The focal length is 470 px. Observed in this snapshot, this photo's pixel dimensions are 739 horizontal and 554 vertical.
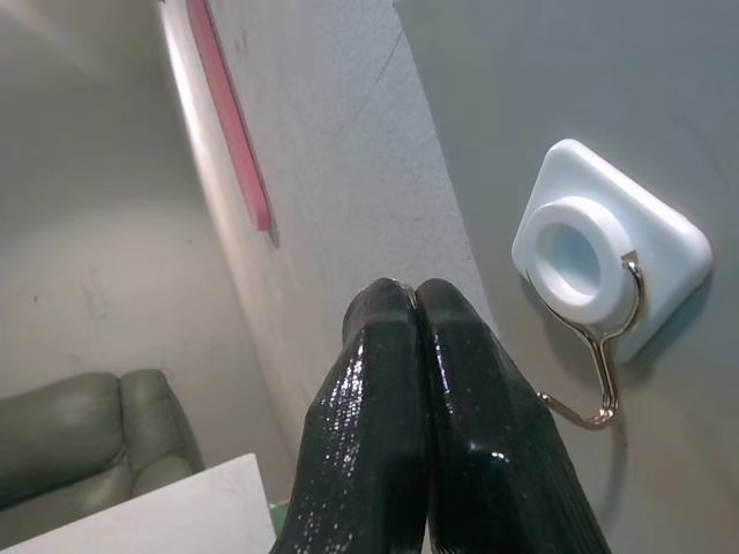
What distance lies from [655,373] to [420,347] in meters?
0.06

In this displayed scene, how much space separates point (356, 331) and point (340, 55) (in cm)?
19.0

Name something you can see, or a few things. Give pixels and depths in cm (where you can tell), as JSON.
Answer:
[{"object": "sofa", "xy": [81, 443]}, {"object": "white tabletop", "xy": [139, 508], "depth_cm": 88.3}]

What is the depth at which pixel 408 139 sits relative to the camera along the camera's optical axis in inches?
7.22

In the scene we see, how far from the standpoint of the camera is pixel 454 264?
0.18m

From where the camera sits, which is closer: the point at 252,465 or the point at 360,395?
the point at 360,395

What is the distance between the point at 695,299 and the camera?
8.7 cm

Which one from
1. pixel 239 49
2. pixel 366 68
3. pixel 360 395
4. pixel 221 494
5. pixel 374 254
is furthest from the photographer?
pixel 221 494

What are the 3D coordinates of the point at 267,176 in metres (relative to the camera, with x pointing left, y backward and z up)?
(0.117, -0.510, 0.104)

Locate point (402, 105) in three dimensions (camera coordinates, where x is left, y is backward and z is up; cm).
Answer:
(-1.1, -18.0, 6.4)

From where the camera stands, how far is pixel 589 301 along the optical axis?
101 millimetres

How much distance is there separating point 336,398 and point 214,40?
61.7cm

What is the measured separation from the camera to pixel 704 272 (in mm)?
84

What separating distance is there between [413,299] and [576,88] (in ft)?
0.19

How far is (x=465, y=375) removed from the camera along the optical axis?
0.212 feet

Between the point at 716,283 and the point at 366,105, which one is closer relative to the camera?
the point at 716,283

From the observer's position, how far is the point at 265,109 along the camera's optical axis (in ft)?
1.39

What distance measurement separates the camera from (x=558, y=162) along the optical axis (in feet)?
0.35
